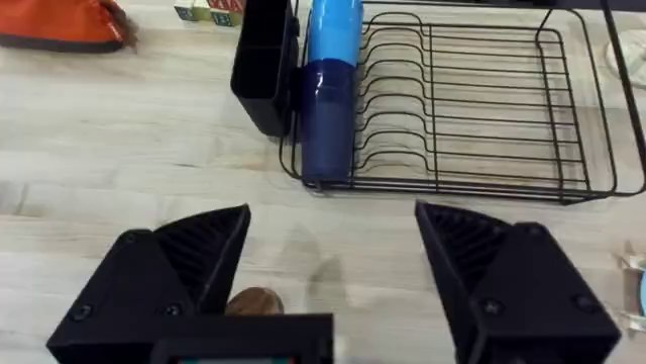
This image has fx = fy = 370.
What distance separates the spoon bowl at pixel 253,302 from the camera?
41.9 cm.
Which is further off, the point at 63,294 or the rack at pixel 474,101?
The rack at pixel 474,101.
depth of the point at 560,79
53.9 cm.
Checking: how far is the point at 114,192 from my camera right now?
50.2 cm.
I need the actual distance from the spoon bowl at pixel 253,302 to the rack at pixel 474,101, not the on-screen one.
40.4 cm.
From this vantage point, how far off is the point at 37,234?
48.4 cm.
